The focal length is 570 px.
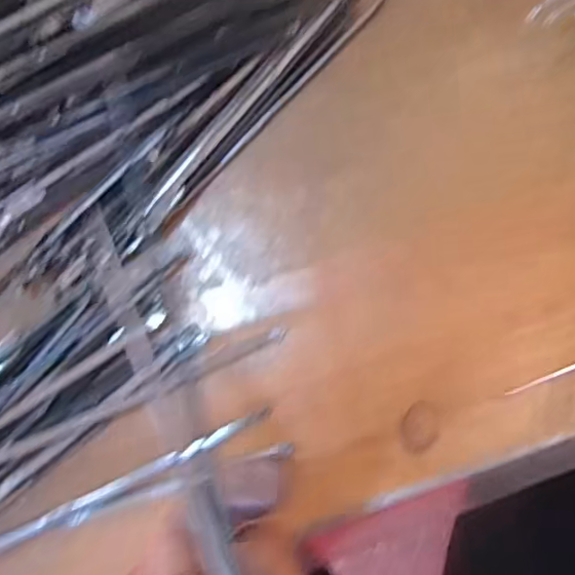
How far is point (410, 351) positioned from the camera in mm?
273

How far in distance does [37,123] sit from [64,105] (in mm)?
14

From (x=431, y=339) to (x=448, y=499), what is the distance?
0.196 meters

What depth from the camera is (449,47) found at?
27.0 centimetres

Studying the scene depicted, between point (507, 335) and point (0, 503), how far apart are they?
0.767ft

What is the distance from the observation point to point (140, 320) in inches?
11.25

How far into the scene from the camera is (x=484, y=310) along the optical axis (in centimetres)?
26.9

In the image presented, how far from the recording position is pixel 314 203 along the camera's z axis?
0.924 ft

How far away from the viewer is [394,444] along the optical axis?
27.0 centimetres

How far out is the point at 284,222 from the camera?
283 mm

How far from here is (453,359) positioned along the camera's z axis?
0.269 meters

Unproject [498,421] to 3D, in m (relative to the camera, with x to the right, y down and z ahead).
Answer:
(0.097, 0.056, 0.263)

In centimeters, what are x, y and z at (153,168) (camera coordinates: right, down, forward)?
(-6.3, -6.1, 28.4)

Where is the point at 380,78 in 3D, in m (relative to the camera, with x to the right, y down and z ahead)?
(0.049, -0.110, 0.276)

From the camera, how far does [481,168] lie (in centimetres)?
27.1

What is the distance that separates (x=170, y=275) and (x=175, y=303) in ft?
0.044

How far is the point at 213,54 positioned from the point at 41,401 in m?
0.175

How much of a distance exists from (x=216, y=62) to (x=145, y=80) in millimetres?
34
